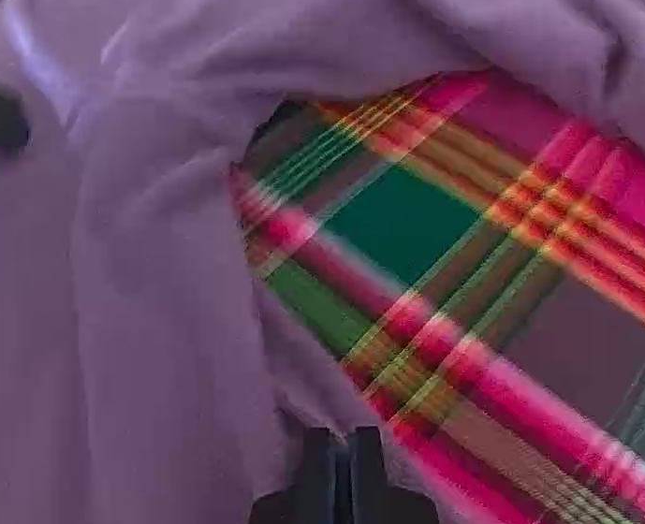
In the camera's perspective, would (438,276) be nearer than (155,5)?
Yes

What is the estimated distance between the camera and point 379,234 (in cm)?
16.6

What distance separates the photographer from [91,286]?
0.504 feet

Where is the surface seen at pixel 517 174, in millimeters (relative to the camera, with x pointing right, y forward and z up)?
(62, 175, 28)

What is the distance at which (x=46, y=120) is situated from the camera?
0.656 feet

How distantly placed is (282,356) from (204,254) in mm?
36

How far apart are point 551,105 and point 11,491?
21.3cm

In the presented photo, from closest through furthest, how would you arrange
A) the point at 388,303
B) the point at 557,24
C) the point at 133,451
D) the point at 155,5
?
the point at 133,451 < the point at 388,303 < the point at 557,24 < the point at 155,5

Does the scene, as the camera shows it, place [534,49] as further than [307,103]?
No

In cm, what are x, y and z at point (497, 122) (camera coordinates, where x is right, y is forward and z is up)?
(6.0, 18.9, 4.9)

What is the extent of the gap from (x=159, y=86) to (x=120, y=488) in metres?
0.132

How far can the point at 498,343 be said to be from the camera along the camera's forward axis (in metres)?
0.143

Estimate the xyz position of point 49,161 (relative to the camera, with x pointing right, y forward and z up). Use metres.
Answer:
(-0.097, 0.186, 0.037)

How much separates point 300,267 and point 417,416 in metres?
0.054

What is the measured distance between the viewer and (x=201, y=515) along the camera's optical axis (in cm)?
11.9

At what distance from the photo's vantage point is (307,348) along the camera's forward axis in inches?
5.68

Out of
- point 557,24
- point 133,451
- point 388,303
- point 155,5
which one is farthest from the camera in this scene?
point 155,5

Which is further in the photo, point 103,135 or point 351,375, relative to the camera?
point 103,135

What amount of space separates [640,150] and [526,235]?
0.063 m

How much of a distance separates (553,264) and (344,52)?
98mm

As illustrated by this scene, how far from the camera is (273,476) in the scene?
0.400 feet

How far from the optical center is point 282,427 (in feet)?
0.421

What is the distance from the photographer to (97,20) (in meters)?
0.240
